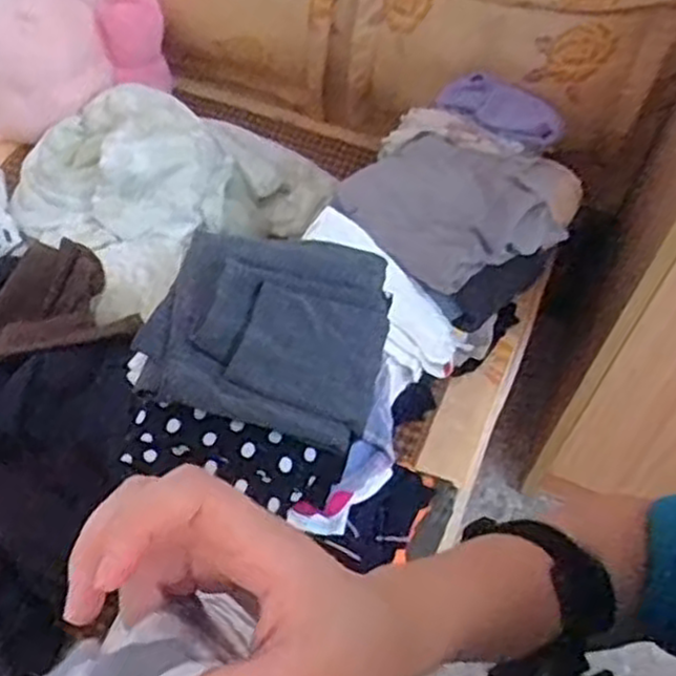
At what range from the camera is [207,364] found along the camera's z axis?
80.2 cm

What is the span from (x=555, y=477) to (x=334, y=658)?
1292 mm

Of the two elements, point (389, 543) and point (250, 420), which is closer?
point (250, 420)

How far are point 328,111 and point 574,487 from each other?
34.64 inches

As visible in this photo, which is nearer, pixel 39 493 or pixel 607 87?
pixel 39 493

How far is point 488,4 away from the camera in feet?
4.42

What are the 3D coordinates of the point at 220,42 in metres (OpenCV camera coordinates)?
(-0.238, -0.598, 1.601)

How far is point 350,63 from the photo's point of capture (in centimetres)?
155.3

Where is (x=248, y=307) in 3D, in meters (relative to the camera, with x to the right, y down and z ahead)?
(-0.096, -0.032, 0.839)

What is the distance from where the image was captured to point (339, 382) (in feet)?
2.69

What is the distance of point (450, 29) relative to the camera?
1.42 m

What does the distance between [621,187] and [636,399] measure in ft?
1.65

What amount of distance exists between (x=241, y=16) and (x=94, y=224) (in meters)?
0.56

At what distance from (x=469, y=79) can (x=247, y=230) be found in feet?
1.46

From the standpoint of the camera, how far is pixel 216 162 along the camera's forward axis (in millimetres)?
1346

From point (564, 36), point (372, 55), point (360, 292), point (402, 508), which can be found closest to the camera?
point (360, 292)

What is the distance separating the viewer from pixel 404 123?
132.1 centimetres

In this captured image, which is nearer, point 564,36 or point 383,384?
point 383,384

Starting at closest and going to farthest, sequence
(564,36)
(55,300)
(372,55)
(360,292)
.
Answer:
1. (360,292)
2. (55,300)
3. (564,36)
4. (372,55)

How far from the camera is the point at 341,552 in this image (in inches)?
38.62

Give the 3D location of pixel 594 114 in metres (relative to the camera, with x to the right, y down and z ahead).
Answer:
(0.448, -0.392, 1.448)

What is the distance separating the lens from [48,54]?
1.48m

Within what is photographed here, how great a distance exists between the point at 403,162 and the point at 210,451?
0.60m
